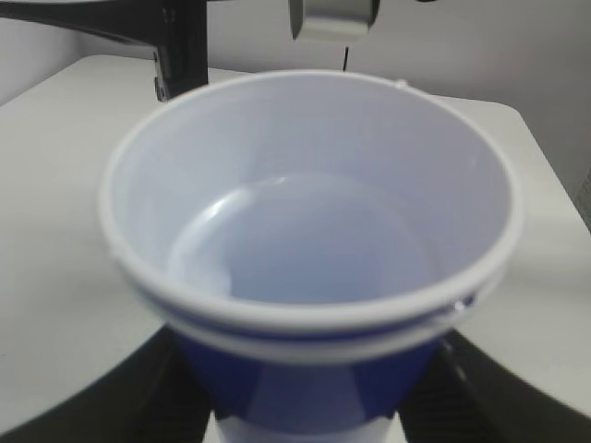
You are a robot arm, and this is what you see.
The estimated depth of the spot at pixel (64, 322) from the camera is 10 inches.
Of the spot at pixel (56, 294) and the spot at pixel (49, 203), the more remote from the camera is the spot at pixel (49, 203).
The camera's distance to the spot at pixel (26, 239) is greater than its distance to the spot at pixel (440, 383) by 9 inches.
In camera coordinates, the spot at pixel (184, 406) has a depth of 3 inches.
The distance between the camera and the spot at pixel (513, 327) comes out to 11 inches.
